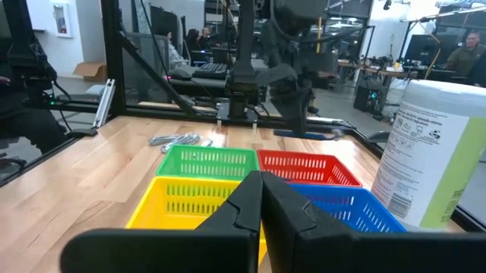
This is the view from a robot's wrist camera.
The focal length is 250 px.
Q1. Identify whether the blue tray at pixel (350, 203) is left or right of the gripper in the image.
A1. right

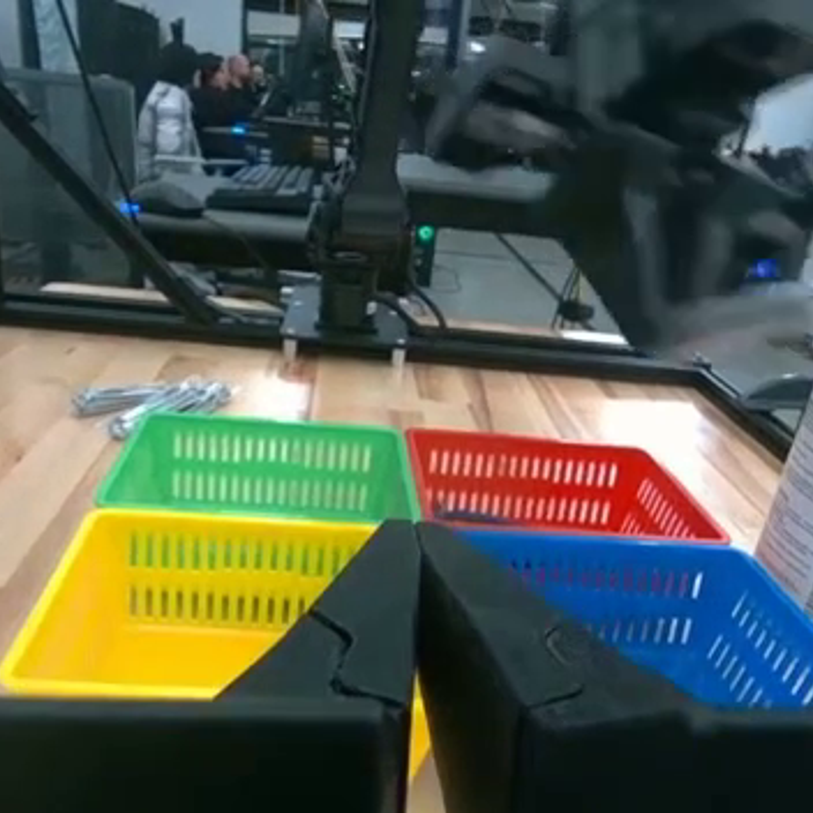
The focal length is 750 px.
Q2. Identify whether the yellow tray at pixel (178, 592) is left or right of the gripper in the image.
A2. left

